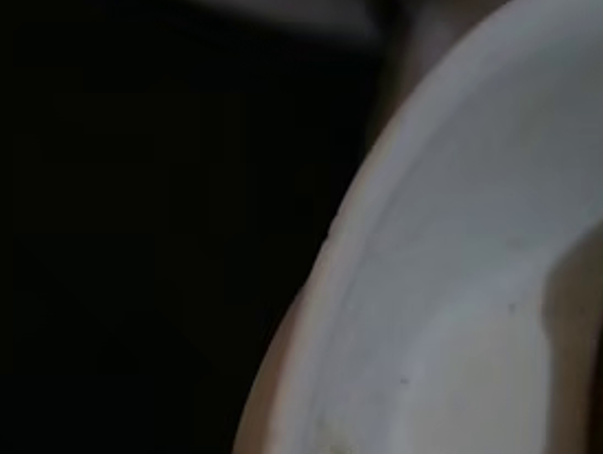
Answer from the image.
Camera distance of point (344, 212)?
3.1 inches
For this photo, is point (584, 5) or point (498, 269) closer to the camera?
Point (584, 5)
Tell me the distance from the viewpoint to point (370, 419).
5.0 inches
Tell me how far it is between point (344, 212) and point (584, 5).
1.6 inches
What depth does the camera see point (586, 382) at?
5.7 inches
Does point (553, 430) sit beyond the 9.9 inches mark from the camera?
Nope
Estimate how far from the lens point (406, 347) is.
5.1 inches
